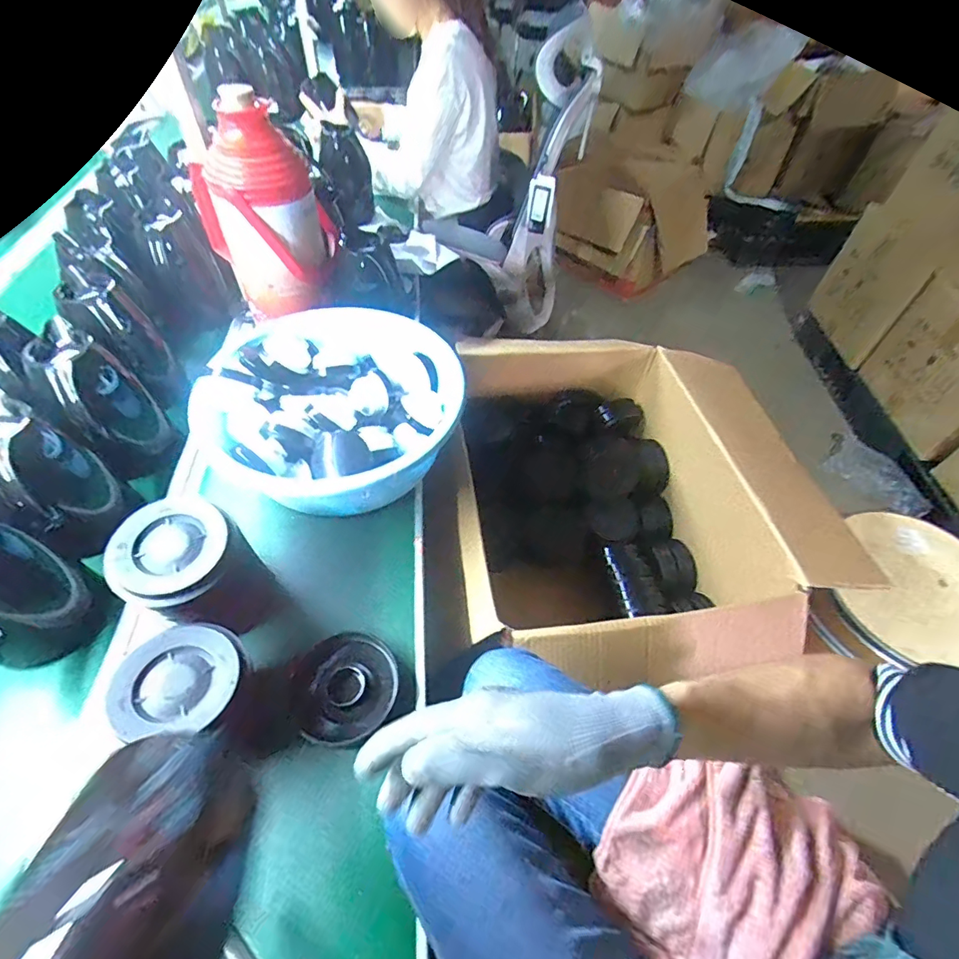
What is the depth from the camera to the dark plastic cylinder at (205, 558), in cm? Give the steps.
Edges: (104, 577), (276, 577)
Physical span parallel to the image plane ≈ 19.7 cm
Span in the image = 276 - 104 = 172 px
Focal length ≈ 490 px
Depth = focal length * physical span / span in the image = 490 * 19.7 / 172 = 56.1 cm
